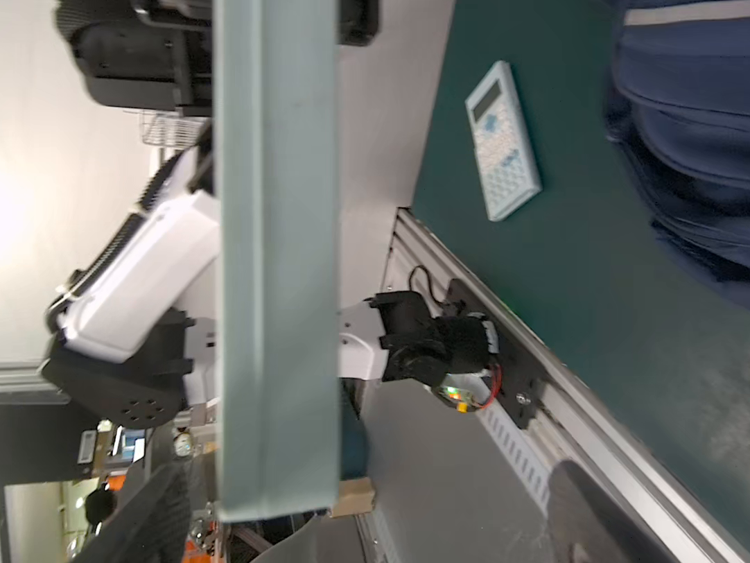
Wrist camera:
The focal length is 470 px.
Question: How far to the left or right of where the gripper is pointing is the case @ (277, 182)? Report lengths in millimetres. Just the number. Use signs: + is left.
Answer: 16

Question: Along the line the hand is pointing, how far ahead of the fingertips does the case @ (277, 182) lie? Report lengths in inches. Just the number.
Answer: 1

